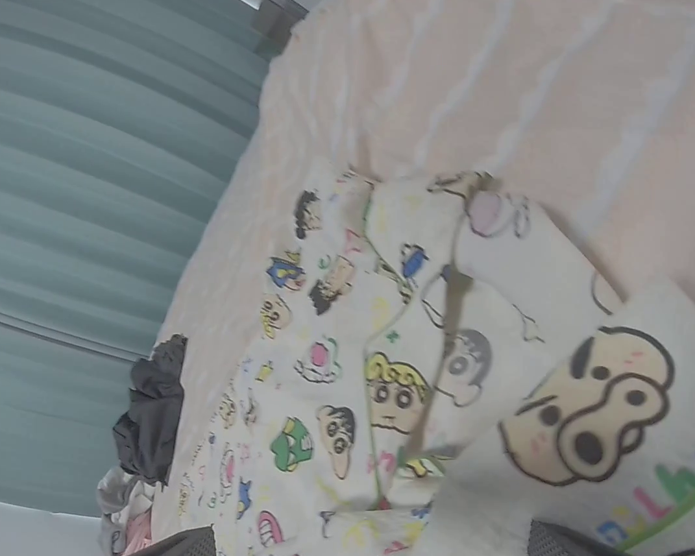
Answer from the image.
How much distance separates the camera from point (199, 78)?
52.9 in
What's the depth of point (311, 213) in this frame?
12.0 in
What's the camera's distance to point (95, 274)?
55.4 in
